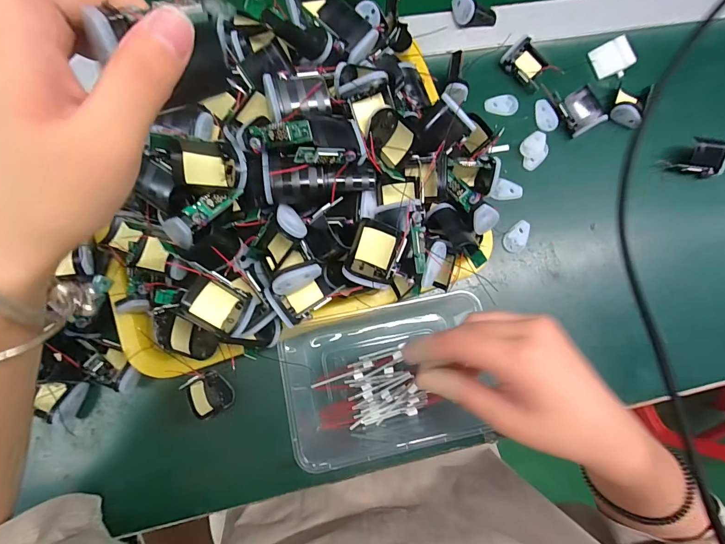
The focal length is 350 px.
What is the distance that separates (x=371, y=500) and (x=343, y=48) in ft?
1.33

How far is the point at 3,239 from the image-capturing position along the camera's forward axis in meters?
0.12

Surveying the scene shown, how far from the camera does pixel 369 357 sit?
324mm

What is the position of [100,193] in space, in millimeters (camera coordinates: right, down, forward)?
(-91, -27, 124)

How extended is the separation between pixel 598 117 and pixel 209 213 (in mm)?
385

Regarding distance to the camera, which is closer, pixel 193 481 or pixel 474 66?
pixel 193 481

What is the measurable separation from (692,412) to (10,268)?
165.1 centimetres

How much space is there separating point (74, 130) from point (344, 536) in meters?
0.30

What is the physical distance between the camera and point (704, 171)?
1.210 ft

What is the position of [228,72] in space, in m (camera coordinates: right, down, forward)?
(-0.099, -0.148, 0.261)

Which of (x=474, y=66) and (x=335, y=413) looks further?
(x=474, y=66)

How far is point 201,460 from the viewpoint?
31.0cm

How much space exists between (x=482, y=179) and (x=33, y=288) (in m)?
0.31

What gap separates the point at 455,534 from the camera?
0.26 meters

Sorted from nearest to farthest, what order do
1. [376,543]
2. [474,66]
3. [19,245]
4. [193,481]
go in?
[19,245]
[376,543]
[193,481]
[474,66]

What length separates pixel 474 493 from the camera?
331 mm

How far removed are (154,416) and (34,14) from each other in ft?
1.00

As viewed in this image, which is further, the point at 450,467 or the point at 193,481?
the point at 450,467

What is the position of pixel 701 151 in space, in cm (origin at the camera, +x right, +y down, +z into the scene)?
(35.0, -12.5, 35.8)

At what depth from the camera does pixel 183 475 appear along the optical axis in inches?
12.06

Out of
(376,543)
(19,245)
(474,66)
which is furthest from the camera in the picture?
(474,66)

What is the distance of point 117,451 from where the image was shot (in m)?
0.30

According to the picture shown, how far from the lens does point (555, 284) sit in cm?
35.2
